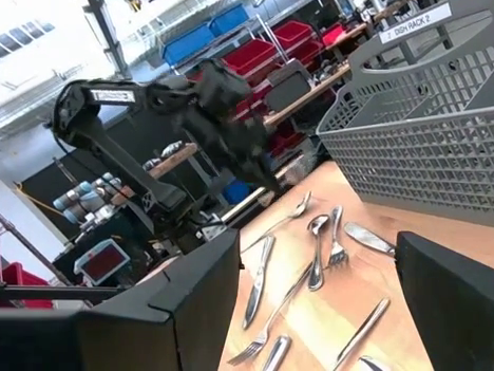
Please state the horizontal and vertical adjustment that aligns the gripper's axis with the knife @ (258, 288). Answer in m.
left 0.06 metres, down 0.26 metres

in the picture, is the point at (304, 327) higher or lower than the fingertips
lower

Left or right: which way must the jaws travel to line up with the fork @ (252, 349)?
left

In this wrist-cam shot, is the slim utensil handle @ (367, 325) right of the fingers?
yes

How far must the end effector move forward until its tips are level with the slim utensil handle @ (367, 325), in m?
about 0.16 metres

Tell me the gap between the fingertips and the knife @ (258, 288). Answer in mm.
about 414 millimetres

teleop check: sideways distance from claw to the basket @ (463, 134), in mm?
right 139 millimetres

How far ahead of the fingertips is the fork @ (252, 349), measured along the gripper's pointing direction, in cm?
about 20 centimetres

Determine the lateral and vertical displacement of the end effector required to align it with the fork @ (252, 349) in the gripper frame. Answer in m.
left 0.05 metres, down 0.26 metres

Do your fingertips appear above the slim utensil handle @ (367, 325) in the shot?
yes

